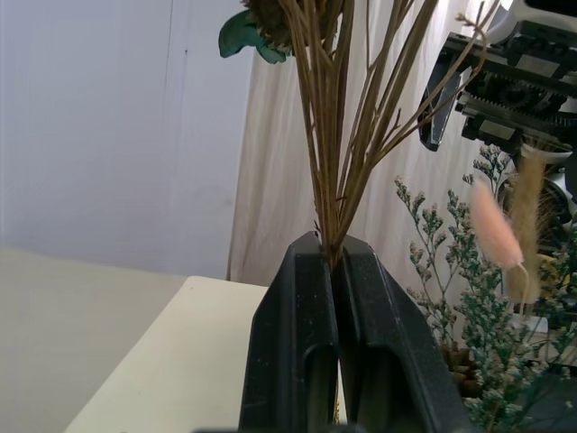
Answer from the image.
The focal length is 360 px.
What's the depth to pixel x=112, y=381?
A. 39 cm B. 63 cm C. 25 cm
A
Any idea how far pixel x=348, y=264 is from pixel x=389, y=292?
A. 1 cm B. 2 cm
A
So how far away from us is pixel x=389, y=292 in this picture?
A. 19 cm B. 7 cm C. 11 cm D. 31 cm
B
Checking: how far is pixel x=327, y=203 from pixel x=112, y=381?
A. 42 cm B. 70 cm
A
